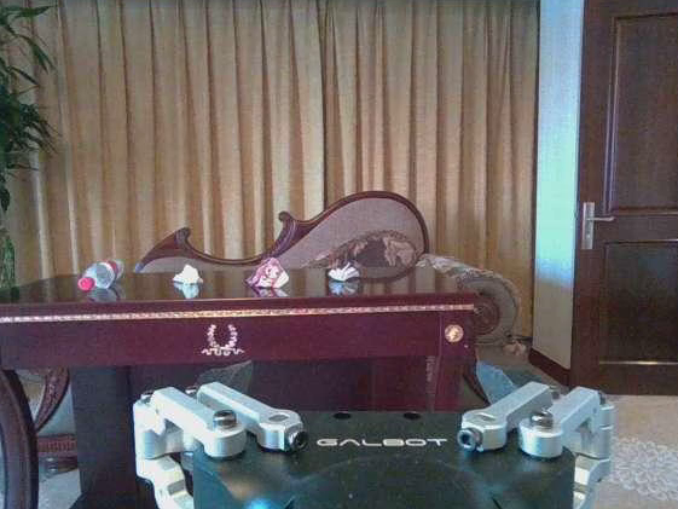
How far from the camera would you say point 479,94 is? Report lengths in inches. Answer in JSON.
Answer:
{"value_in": 127.7}
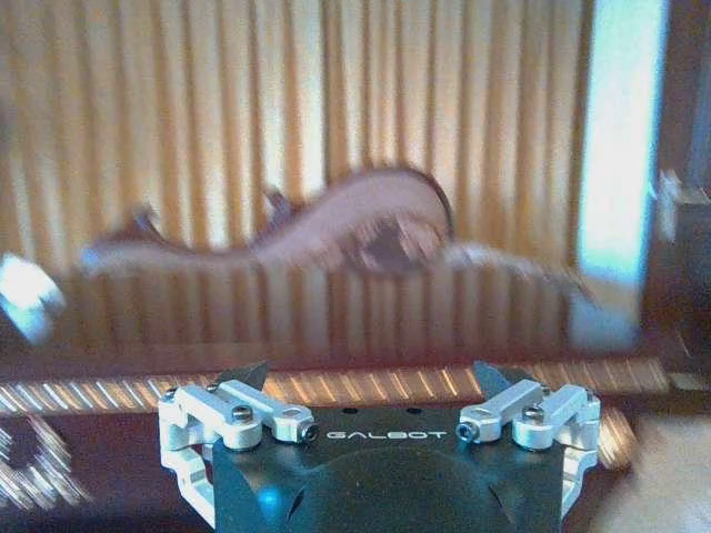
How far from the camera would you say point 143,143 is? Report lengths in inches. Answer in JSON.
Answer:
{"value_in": 92.9}
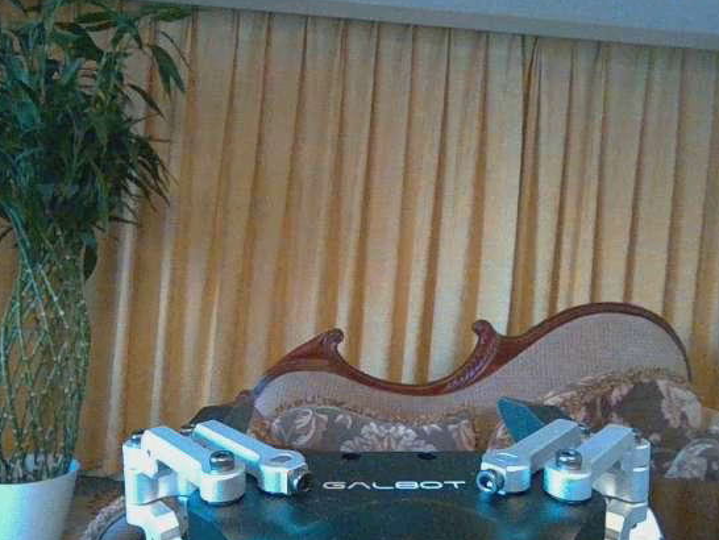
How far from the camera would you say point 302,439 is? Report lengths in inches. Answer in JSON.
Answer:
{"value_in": 63.4}
